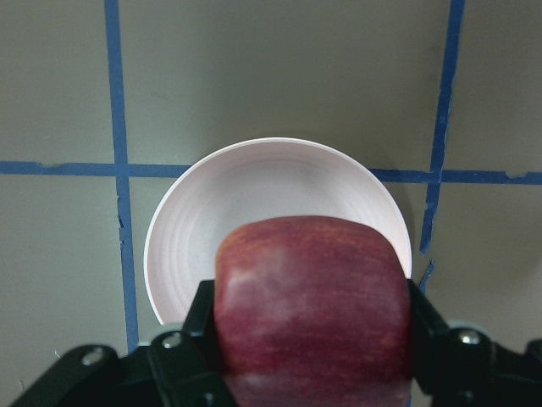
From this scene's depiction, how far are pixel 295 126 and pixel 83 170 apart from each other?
165mm

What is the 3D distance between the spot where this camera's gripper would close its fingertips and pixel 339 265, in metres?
0.038

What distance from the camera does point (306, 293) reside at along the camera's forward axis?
4.78 inches

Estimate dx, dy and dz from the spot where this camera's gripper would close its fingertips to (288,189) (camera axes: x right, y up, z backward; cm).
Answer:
(-0.4, 4.8, -14.2)

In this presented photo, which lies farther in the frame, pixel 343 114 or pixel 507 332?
pixel 507 332

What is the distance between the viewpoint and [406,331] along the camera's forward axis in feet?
0.413

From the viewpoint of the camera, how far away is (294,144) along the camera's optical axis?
0.888 feet

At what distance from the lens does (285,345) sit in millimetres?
118

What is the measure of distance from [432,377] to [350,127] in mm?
210

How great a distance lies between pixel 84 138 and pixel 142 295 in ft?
0.436

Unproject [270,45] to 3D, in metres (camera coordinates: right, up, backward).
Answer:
(-0.005, 0.111, -0.281)

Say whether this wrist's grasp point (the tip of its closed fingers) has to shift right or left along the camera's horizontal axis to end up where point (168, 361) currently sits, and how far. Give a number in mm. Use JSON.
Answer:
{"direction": "left", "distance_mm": 39}

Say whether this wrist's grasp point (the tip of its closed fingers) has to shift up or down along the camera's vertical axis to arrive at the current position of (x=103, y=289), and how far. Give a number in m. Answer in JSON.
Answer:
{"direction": "down", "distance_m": 0.034}

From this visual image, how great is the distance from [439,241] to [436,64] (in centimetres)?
13.5

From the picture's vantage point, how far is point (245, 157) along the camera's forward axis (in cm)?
28.1

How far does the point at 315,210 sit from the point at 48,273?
22.3 centimetres

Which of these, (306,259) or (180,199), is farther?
(180,199)

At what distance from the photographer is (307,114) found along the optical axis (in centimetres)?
29.3

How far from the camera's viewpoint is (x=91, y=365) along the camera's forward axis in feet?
0.319

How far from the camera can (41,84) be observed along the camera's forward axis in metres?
0.287

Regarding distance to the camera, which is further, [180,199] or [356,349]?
[180,199]

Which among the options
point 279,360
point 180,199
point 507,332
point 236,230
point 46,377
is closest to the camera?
point 46,377

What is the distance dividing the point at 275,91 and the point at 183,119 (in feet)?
0.234

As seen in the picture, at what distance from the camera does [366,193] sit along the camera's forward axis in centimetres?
28.8

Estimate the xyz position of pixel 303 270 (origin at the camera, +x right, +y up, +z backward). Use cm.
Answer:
(0.8, -2.1, -12.5)

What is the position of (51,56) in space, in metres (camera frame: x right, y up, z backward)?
(-0.162, 0.104, -0.283)

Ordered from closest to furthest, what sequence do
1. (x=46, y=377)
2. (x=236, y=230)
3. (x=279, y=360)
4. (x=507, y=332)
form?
(x=46, y=377), (x=279, y=360), (x=236, y=230), (x=507, y=332)
